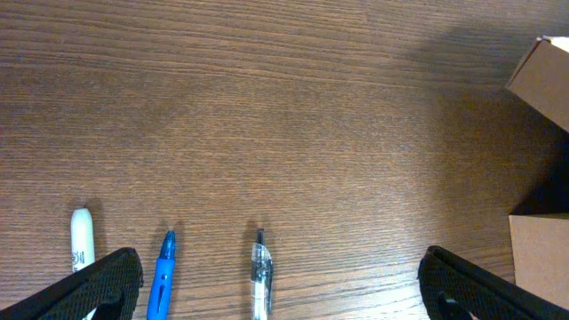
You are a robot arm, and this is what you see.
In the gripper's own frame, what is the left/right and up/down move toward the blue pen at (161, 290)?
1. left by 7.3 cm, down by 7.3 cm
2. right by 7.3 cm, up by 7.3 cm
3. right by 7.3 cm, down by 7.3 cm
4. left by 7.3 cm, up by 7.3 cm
1. left by 7.3 cm, down by 7.3 cm

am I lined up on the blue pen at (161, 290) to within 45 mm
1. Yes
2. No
2. No

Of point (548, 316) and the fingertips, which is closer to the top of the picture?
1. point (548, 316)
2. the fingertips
2. the fingertips

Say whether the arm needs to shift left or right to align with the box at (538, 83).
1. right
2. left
1. right

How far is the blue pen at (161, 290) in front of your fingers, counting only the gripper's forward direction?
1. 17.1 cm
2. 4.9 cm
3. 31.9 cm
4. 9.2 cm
2. 4.9 cm

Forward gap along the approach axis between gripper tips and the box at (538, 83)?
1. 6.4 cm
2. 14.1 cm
2. 14.1 cm

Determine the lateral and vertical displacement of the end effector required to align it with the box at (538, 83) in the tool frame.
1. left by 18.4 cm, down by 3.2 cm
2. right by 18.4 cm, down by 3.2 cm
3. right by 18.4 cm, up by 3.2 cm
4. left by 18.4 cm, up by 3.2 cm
3. right by 18.4 cm, up by 3.2 cm

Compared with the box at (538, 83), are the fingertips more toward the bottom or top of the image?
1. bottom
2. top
1. bottom

